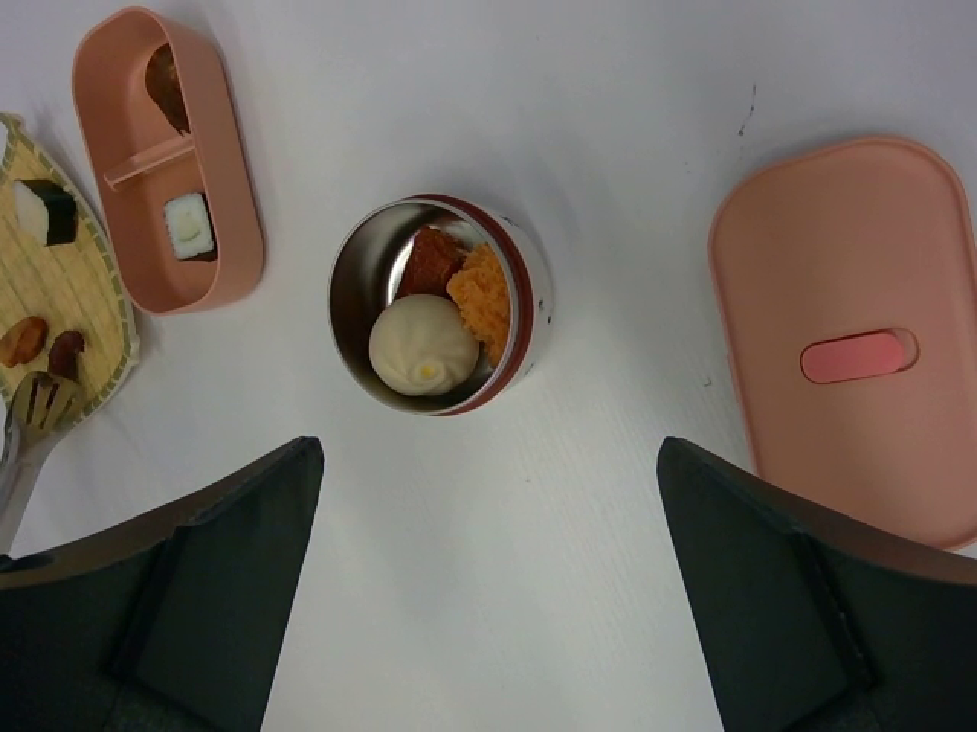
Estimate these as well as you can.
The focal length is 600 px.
Seen from the camera, of the round bowl at (374, 252) and the sushi block at (46, 209) the further one is the sushi block.
The estimated width of the sushi block at (46, 209) is 46 millimeters.
The width across the round bowl at (374, 252) works out to 120 millimeters.
